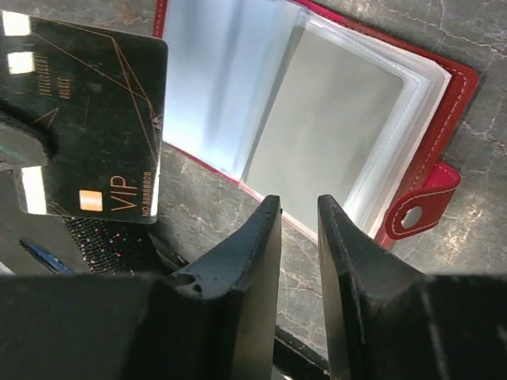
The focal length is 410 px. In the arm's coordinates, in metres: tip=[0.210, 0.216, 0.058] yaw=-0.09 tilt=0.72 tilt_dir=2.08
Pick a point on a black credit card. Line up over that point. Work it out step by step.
Black credit card: pixel (80, 73)
Spot straight below the gripper: (336, 172)
Offset right in the image ≈ -0.068 m
Offset up in the image ≈ 0.048 m
Image right, in the arm's axes = (cos(yaw), sin(yaw)) = (cos(-0.09), sin(-0.09)) = (0.996, -0.090)
Image up, in the arm's axes = (-sin(yaw), cos(yaw)) = (0.090, 0.996)
Move = offset right × image right + offset up × image up = -0.068 × (0.996, -0.090) + 0.048 × (0.090, 0.996) = (-0.063, 0.054) m
New position = tip + move = (0.210, 0.216) + (-0.063, 0.054) = (0.147, 0.270) m
Length of the move = √((-0.063)² + 0.054²) = 0.083 m
Lined up before moving (within 0.02 m)? 0.083 ≥ 0.02, so no
